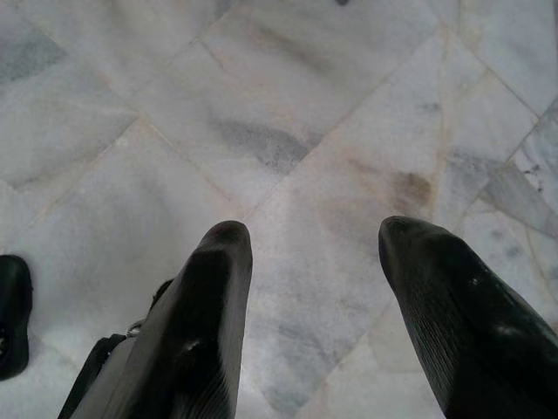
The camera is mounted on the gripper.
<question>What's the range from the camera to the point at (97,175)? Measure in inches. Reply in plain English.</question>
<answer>In camera coordinates, the point at (97,175) has a depth of 25.5 inches.</answer>
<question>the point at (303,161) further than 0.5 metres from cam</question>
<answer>yes</answer>
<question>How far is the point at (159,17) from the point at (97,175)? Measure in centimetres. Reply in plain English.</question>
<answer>Measured in 3D, the distance from the point at (159,17) to the point at (97,175) is 34.4 centimetres.</answer>
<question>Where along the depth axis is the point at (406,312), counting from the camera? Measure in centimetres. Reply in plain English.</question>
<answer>The estimated depth of the point at (406,312) from the camera is 8.7 centimetres.</answer>
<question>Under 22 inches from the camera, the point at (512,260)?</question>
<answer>no</answer>
